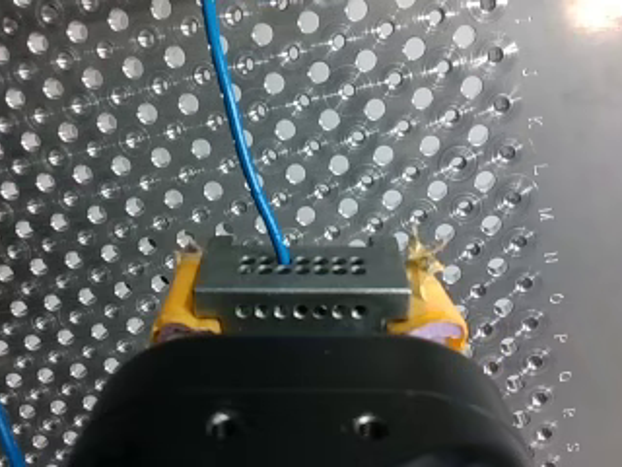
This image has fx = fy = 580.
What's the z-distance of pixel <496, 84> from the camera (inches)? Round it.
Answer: around 9 in
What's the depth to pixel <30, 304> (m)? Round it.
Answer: around 0.30 m
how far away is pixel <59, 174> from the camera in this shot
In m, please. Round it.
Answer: around 0.28 m
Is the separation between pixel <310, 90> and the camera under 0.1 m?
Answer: no
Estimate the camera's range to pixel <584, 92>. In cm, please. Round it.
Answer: around 24 cm
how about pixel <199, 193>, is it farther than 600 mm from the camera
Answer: no
